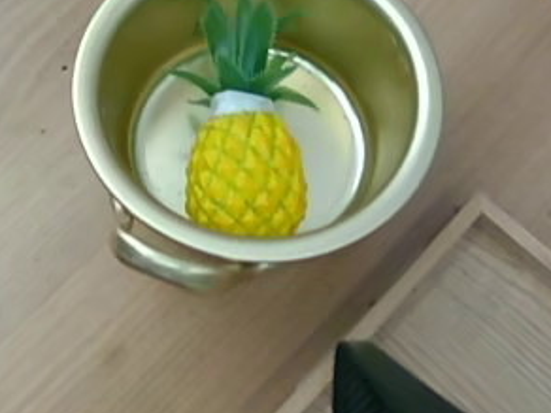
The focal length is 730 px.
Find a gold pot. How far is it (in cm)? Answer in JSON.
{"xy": [355, 44], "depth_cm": 37.6}
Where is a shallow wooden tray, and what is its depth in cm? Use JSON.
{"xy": [491, 319], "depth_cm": 35.1}
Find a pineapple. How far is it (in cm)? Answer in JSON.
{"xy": [248, 187], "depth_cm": 32.5}
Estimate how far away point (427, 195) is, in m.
0.385
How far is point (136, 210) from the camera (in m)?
0.298
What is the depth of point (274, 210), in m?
0.324
